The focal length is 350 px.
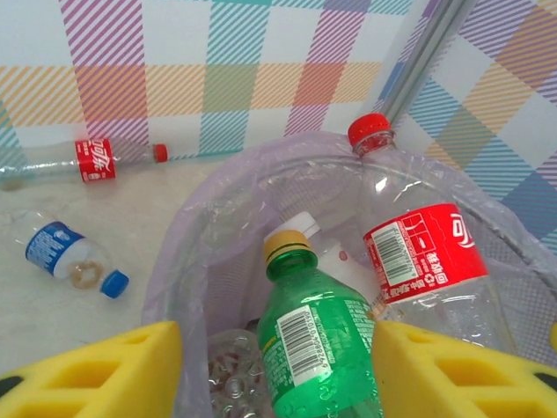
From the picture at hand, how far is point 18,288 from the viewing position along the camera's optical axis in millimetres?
406

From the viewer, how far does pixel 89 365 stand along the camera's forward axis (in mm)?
69

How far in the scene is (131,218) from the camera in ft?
1.66

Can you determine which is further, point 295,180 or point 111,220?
point 111,220

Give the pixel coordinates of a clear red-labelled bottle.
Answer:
(423, 258)

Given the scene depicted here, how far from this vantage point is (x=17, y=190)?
0.49 meters

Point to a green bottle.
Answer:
(318, 341)

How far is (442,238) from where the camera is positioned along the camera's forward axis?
0.648 ft

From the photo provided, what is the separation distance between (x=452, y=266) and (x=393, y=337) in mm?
134

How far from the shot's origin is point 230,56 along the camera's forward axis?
51.8 cm

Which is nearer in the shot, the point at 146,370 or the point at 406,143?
the point at 146,370

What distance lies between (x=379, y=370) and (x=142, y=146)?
56.5cm

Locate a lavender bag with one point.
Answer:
(201,226)

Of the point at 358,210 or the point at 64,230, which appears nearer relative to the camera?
the point at 358,210

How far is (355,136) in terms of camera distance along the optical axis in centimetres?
25.6

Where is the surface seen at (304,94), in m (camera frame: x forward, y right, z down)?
(0.642, 0.047, -0.212)

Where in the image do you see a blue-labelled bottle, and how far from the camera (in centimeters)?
(68, 258), 39.6 centimeters

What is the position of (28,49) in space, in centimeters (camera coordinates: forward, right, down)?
(39.8, -29.4, -18.7)

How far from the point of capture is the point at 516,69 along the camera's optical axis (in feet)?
1.82

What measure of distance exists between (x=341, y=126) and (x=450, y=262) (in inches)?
23.96

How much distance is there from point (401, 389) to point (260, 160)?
172 millimetres
